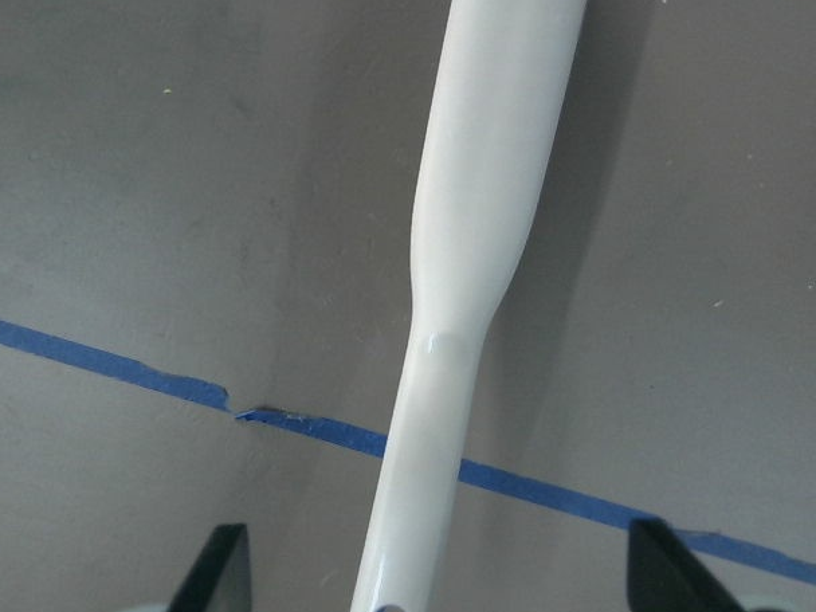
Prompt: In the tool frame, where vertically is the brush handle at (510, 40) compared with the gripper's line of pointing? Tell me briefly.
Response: Go 13.3 cm up.

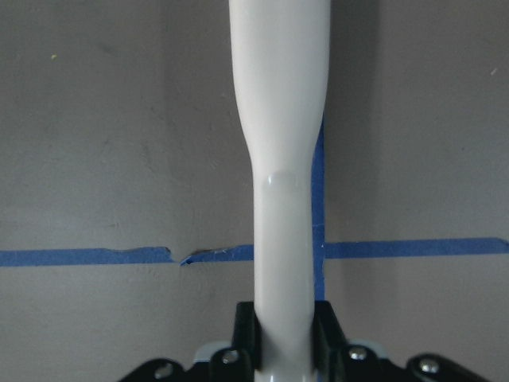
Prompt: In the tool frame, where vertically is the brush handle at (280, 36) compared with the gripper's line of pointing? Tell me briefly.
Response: Go 11.8 cm up.

